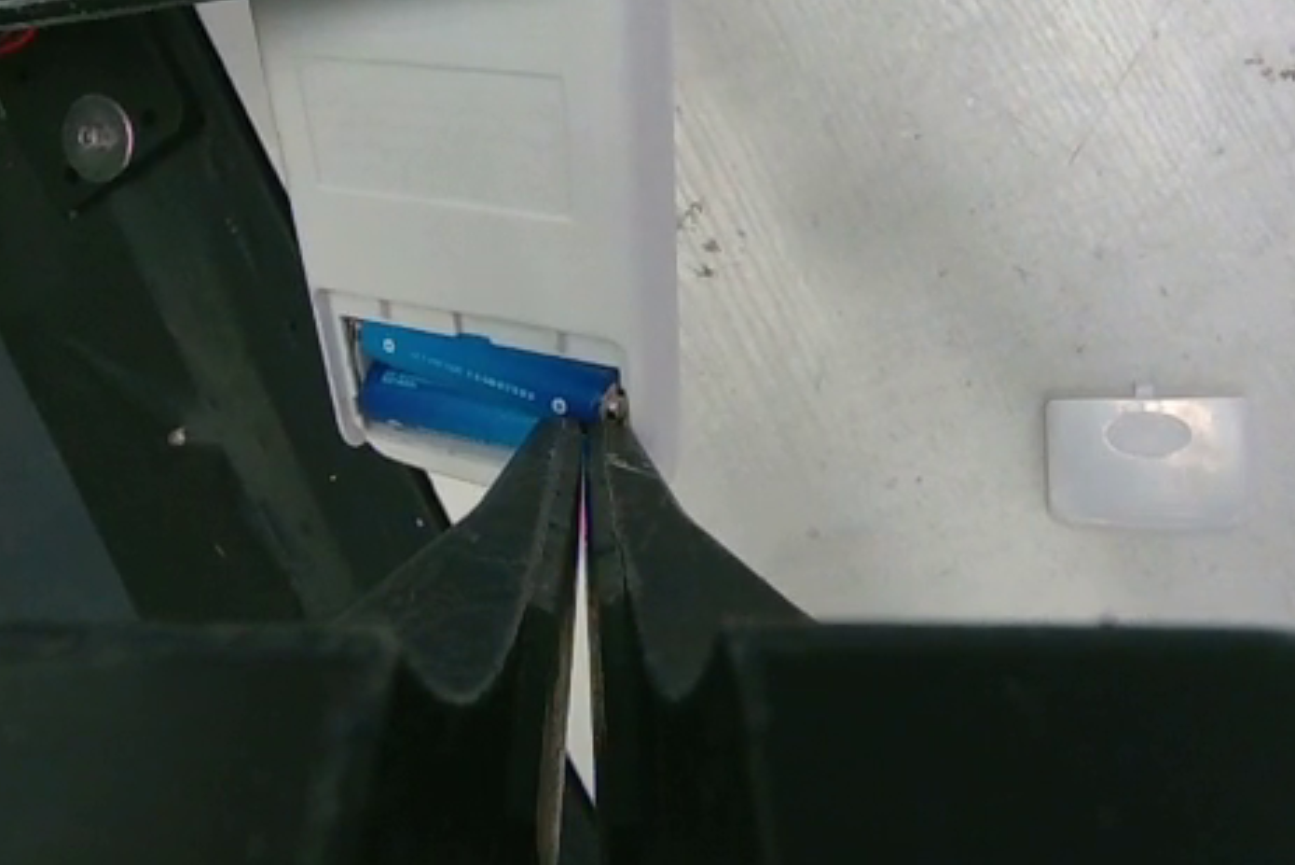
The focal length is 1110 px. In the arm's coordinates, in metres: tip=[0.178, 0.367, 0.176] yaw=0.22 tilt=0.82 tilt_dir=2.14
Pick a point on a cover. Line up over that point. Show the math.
Cover: pixel (1145, 460)
Where the gripper would land: (793, 310)
Offset right in the picture: about 0.093 m
Offset up in the picture: about -0.035 m
Picture right, in the arm's axes = (cos(yaw), sin(yaw)) = (cos(0.22), sin(0.22)) = (0.976, 0.218)
Picture up, in the arm's axes = (-sin(yaw), cos(yaw)) = (-0.218, 0.976)
Move = offset right * picture right + offset up * picture up = 0.093 * (0.976, 0.218) + (-0.035) * (-0.218, 0.976) = (0.098, -0.014) m
New position = tip + move = (0.178, 0.367) + (0.098, -0.014) = (0.276, 0.353) m
Length of the move = sqrt(0.098^2 + (-0.014)^2) = 0.099 m
Lined up before moving (within 0.02 m)? 0.099 >= 0.02, so no
